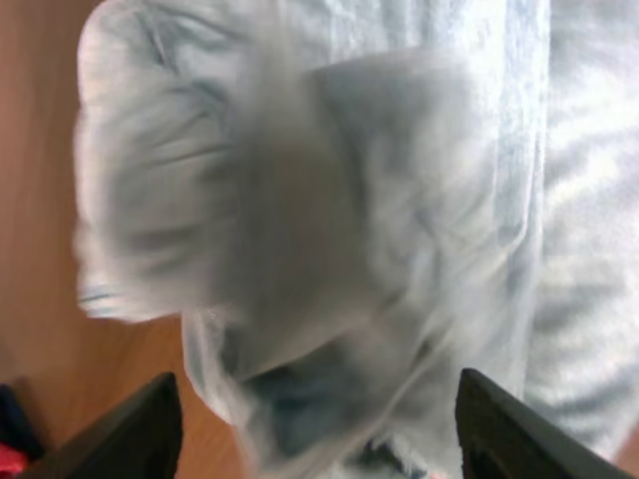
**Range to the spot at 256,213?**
Approx. 19.8 centimetres

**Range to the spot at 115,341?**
Approx. 32.0 centimetres

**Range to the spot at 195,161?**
Approx. 20.4 centimetres

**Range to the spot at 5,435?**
Approx. 43.3 centimetres

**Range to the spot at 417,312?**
Approx. 17.2 centimetres

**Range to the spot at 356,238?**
Approx. 17.6 centimetres

